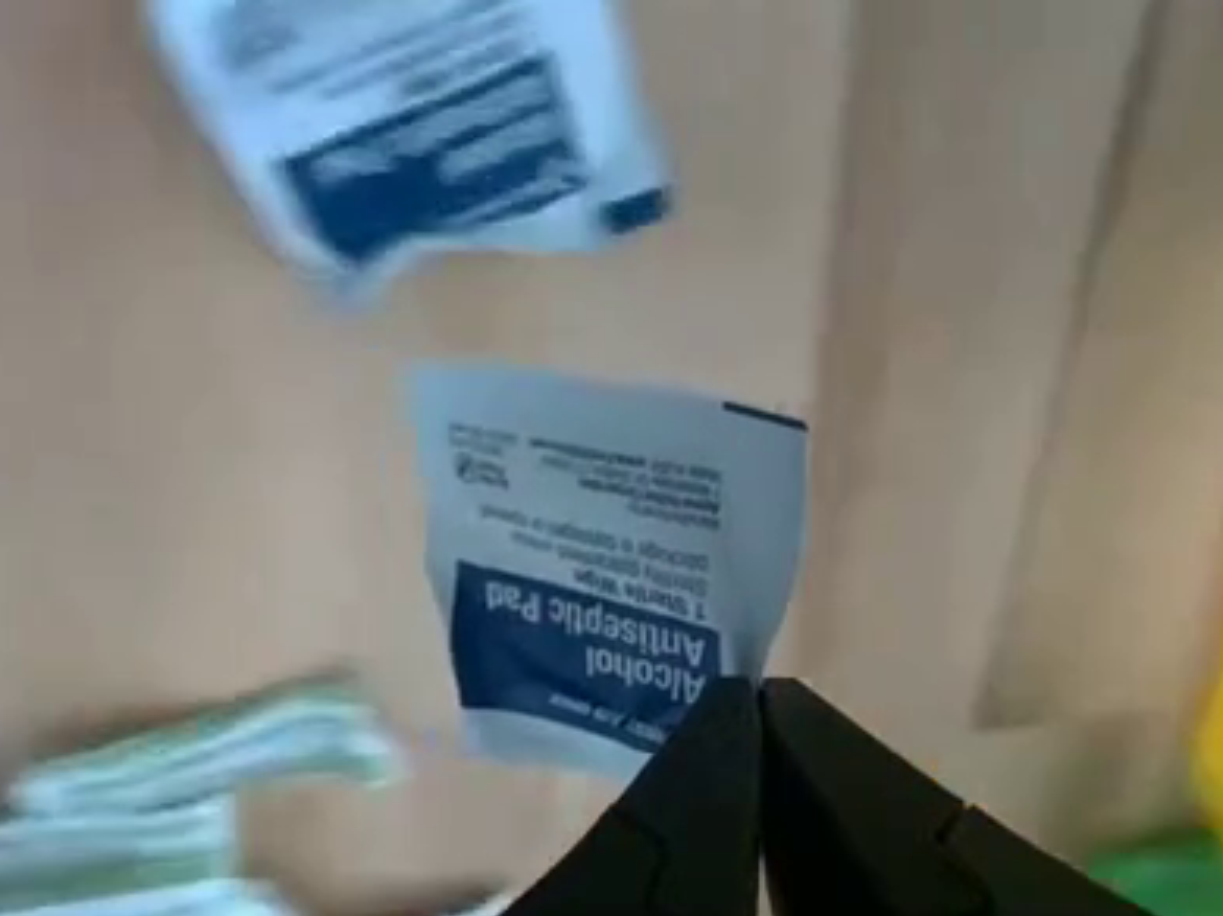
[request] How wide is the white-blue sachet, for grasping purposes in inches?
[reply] 1.5 in
